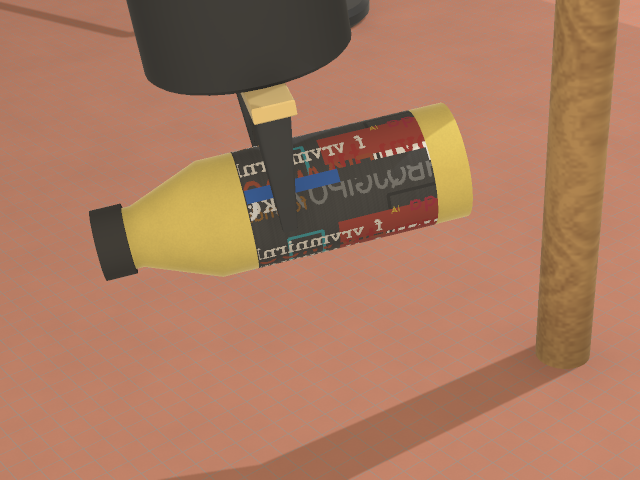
Which is nearest the camera out of the bottle at (332, 199) and the surface at (51, 6)?
Options: the surface at (51, 6) | the bottle at (332, 199)
-> the bottle at (332, 199)
Quick one: depth of the surface at (291, 208)?
Options: 21 centimetres | 97 centimetres | 45 centimetres | 206 centimetres
-> 45 centimetres
What's the depth of the surface at (103, 428) in this frame?
Options: 101 centimetres | 32 centimetres | 57 centimetres
-> 57 centimetres
how far is it the surface at (138, 211) to the bottle at (332, 199)
Options: 16 centimetres | 8 centimetres
-> 8 centimetres
Range to the surface at (163, 225)?
Options: 46 centimetres | 21 centimetres
-> 46 centimetres
